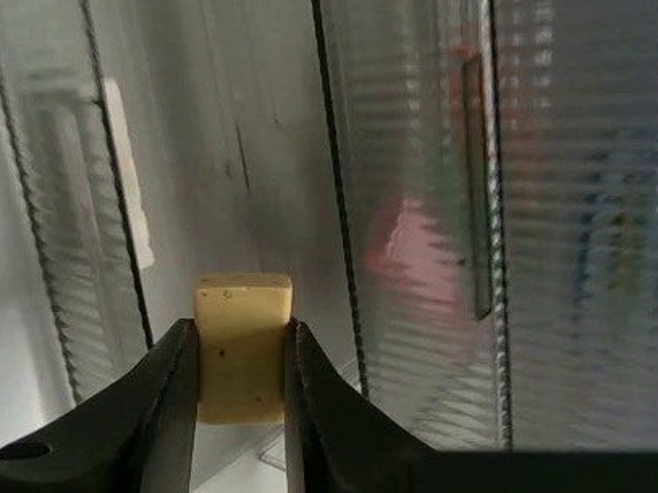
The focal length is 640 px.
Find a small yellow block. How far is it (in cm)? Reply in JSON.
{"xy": [244, 337], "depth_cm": 13.9}
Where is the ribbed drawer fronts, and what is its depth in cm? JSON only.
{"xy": [398, 141], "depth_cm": 17.9}
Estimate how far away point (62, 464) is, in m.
0.067
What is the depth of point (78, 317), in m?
0.199
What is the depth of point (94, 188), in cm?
18.0
